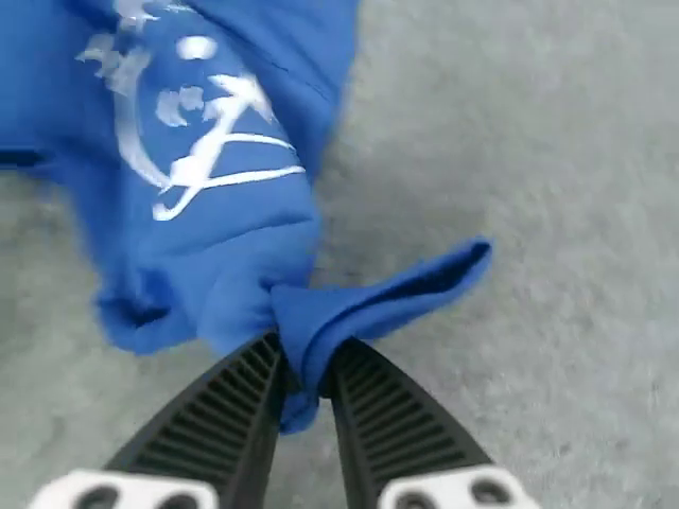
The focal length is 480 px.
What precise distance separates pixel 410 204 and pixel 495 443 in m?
0.150

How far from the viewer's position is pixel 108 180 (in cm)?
23.0

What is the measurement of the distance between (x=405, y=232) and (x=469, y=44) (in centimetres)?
13.2

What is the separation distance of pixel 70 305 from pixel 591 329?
0.302 metres

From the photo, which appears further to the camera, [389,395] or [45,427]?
[45,427]

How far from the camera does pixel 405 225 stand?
11.30 inches

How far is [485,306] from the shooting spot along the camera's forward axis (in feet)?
0.953

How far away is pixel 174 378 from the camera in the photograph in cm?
25.4

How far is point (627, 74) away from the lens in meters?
0.327

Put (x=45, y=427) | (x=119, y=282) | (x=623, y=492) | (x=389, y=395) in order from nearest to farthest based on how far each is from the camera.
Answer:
(x=389, y=395) → (x=119, y=282) → (x=45, y=427) → (x=623, y=492)

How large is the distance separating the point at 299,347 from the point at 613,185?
0.915 feet

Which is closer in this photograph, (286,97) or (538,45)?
(286,97)

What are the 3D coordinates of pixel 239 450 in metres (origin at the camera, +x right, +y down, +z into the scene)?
(-0.020, 0.035, 0.087)

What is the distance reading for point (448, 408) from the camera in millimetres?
279

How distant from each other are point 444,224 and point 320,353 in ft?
0.621

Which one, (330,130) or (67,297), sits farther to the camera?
(330,130)

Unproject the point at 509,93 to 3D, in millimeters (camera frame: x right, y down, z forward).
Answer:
(103, -104, 310)

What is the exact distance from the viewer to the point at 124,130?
0.232 metres

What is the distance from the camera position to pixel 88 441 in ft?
0.798

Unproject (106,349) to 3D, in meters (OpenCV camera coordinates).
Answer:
(-0.127, 0.049, 0.250)

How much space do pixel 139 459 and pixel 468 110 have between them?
27.9 centimetres

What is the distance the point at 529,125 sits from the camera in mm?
310

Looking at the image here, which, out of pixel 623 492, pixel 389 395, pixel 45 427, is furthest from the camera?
pixel 623 492
